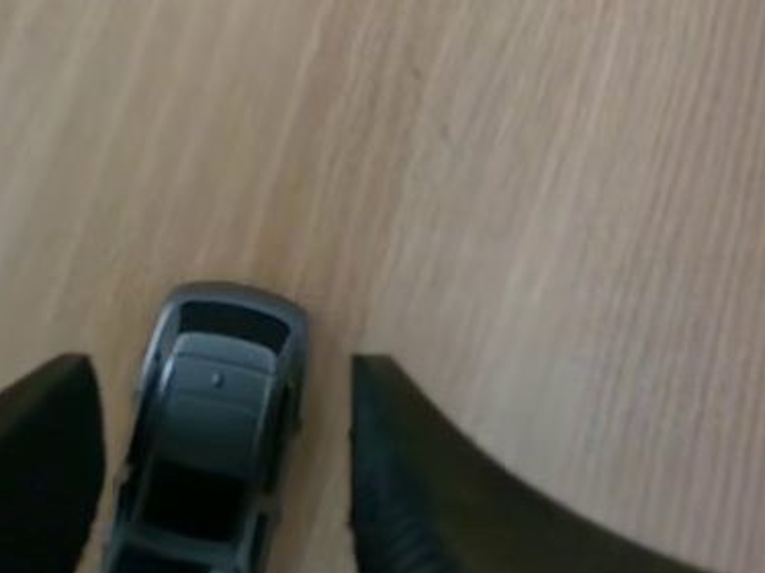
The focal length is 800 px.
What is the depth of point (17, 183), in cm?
14.3
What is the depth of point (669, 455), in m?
0.15
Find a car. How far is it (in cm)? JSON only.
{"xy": [219, 387], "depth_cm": 12.0}
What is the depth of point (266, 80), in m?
0.15
